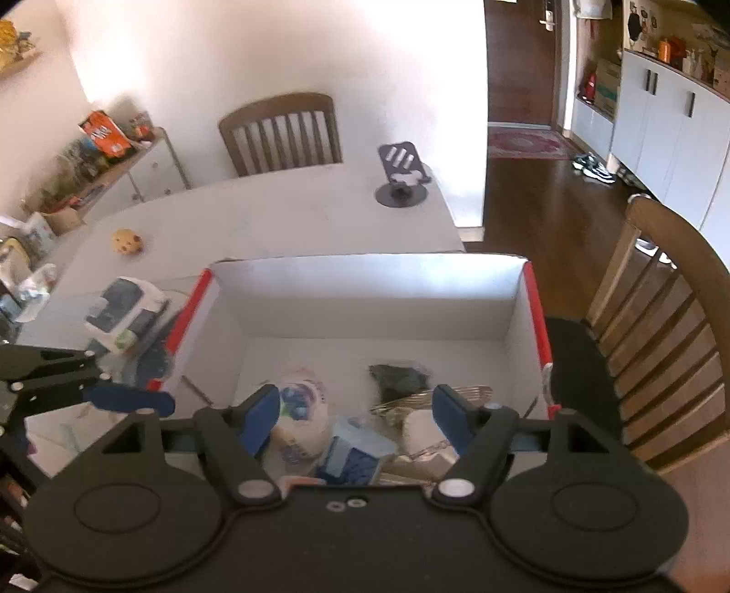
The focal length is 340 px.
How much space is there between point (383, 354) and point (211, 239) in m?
0.370

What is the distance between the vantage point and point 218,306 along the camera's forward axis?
12.08 inches

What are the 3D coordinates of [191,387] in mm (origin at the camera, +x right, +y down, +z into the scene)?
(-141, 65, 262)

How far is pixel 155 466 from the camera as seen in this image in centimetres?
5.6

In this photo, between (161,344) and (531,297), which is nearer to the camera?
(531,297)

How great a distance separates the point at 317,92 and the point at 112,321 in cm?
107.4

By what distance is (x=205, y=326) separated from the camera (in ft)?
0.939

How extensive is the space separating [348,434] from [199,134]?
4.577 feet

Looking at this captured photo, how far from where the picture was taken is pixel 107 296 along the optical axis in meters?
0.380

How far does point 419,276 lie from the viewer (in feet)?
0.896

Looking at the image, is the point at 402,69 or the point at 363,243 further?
the point at 402,69

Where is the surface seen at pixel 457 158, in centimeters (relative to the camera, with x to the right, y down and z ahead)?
(40.5, -61.6, 122.9)

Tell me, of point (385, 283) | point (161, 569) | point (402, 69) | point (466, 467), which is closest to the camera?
point (161, 569)

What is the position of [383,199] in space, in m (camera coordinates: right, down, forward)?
(0.041, -0.176, 0.514)

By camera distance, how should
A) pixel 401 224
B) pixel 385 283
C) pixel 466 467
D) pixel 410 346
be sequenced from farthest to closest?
pixel 401 224
pixel 410 346
pixel 385 283
pixel 466 467

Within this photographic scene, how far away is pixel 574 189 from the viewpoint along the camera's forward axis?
1745 millimetres

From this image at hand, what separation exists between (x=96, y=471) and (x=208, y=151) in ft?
4.886

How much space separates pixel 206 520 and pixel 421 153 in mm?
1379

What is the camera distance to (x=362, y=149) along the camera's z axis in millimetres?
1228

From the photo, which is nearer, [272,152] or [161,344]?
[161,344]

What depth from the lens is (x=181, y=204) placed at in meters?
0.644

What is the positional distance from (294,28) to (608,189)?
209.3cm

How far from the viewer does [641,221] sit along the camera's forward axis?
1.436 ft
